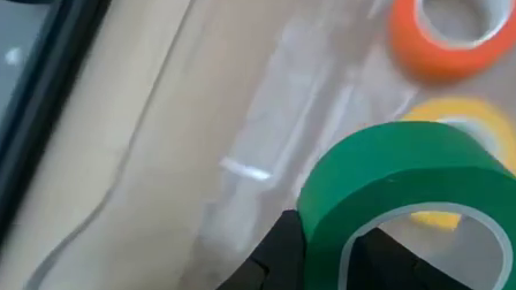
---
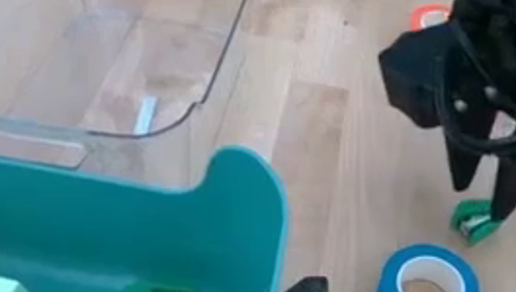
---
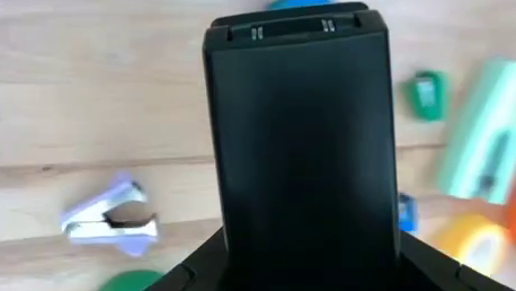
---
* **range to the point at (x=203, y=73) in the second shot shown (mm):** 532
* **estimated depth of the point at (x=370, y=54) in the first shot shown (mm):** 208
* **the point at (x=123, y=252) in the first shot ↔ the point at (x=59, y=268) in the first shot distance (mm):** 43
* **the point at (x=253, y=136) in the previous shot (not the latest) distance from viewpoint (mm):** 486
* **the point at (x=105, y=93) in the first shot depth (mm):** 239
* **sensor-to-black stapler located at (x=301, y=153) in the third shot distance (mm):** 67
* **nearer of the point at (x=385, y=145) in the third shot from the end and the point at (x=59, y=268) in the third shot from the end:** point at (x=385, y=145) in the third shot from the end
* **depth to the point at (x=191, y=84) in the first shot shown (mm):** 228
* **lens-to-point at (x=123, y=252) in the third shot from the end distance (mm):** 225
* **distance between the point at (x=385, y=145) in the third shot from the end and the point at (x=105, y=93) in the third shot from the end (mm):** 197
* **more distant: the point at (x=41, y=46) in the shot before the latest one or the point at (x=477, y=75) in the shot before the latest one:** point at (x=41, y=46) in the shot before the latest one
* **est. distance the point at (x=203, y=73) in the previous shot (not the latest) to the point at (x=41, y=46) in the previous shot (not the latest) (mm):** 128
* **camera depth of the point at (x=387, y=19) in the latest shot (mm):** 259
